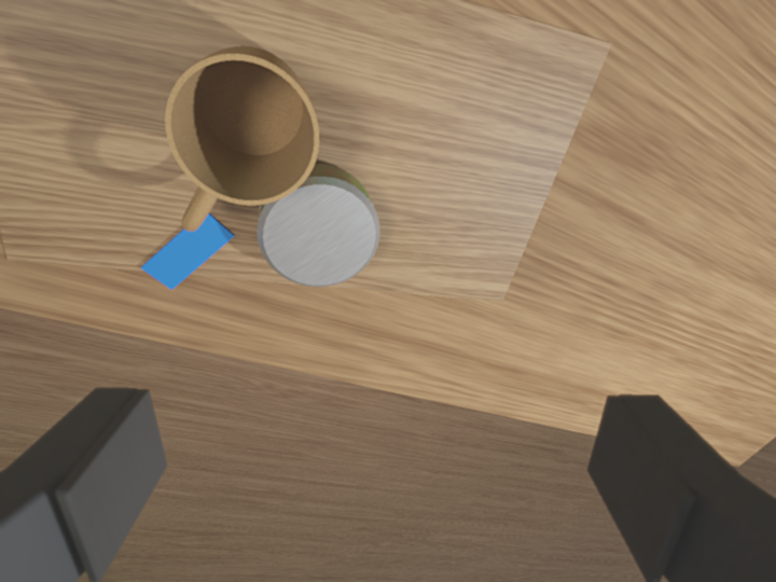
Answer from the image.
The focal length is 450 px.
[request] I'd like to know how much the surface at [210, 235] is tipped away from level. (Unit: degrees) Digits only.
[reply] 0
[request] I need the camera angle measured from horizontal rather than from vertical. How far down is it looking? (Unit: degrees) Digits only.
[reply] 55
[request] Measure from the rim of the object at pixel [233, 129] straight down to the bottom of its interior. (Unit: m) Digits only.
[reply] 0.073
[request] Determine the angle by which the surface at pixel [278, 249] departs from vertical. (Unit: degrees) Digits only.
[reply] 90
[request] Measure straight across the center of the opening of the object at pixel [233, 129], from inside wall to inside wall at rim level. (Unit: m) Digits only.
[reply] 0.069
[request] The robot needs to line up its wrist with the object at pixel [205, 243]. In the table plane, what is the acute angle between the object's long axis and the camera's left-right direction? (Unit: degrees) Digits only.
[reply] 37
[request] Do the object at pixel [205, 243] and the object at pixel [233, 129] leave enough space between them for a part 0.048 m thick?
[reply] Nope
